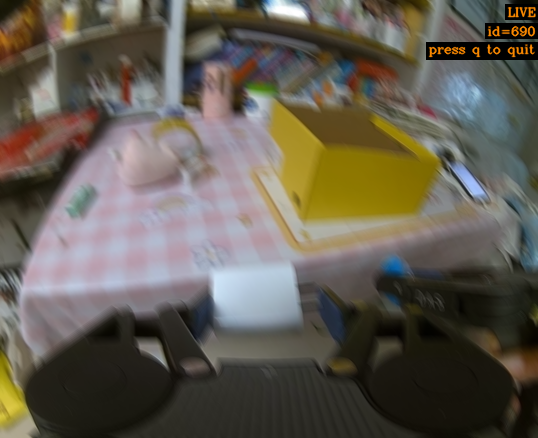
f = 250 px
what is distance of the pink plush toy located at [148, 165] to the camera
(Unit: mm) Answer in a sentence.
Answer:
From where the picture was taken, the pink plush toy located at [148, 165] is about 342 millimetres away.
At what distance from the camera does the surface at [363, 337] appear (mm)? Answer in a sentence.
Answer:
Relative to the camera, the surface at [363, 337] sits at a depth of 74 millimetres.
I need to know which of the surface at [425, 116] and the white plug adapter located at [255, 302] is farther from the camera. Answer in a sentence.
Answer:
Comparing how far the surface at [425, 116] and the white plug adapter located at [255, 302] are from the camera, the farther is the surface at [425, 116].
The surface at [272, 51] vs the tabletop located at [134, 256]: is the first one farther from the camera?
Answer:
yes
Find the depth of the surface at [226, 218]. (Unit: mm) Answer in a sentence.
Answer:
Measured from the camera, the surface at [226, 218] is 348 millimetres away.
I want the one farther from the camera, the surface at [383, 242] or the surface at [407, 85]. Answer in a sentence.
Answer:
Of the surface at [383, 242] and the surface at [407, 85], the more distant from the viewpoint is the surface at [407, 85].
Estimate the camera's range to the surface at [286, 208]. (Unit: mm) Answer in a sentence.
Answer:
The scene depth at the surface at [286, 208] is 383 millimetres.
